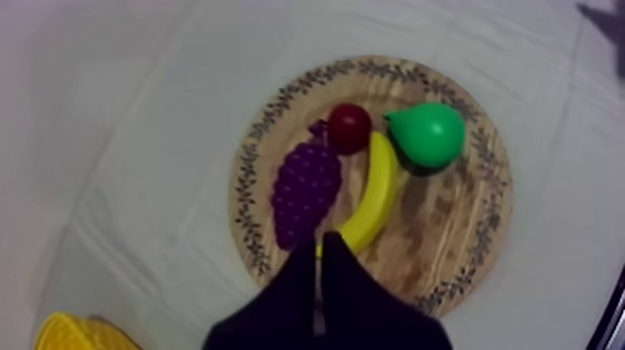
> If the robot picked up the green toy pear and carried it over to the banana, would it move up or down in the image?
down
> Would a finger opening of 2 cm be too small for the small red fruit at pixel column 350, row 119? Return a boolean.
true
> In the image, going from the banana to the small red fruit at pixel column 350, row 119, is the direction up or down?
up
